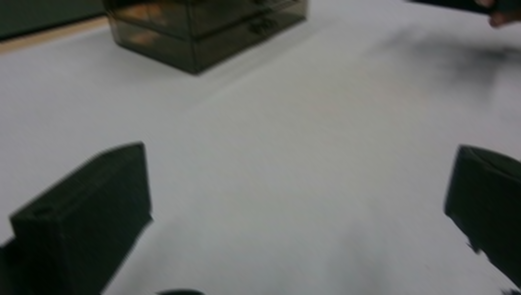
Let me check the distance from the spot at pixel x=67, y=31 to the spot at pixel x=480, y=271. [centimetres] About 49.2 cm.
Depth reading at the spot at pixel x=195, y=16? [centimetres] About 26.8 cm.
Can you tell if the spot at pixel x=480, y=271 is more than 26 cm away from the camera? Nope.
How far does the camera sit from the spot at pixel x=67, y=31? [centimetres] About 39.8 cm.
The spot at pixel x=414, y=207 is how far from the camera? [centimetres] About 17.9 cm.
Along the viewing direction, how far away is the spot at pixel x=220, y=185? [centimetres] About 18.9 cm.
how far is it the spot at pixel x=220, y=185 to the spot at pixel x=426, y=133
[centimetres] About 16.7 cm.
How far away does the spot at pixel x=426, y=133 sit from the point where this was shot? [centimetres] About 23.5 cm.
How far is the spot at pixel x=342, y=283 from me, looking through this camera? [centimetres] About 14.3 cm.
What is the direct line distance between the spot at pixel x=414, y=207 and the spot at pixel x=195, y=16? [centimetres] About 23.3 cm.
